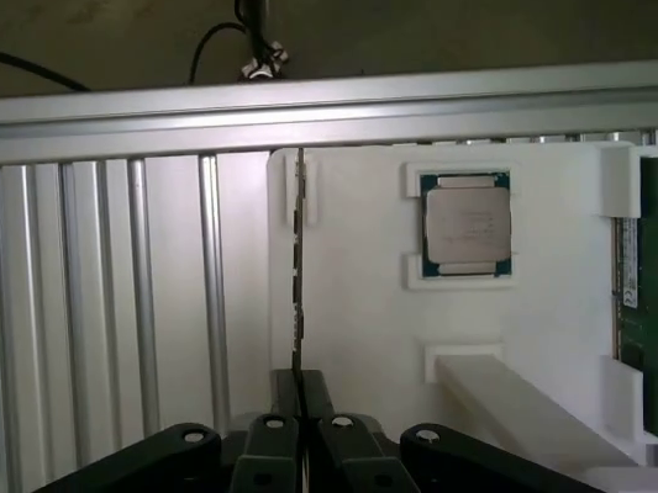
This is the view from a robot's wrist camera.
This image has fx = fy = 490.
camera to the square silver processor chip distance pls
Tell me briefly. Somewhere near 9 inches.
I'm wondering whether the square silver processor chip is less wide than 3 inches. yes
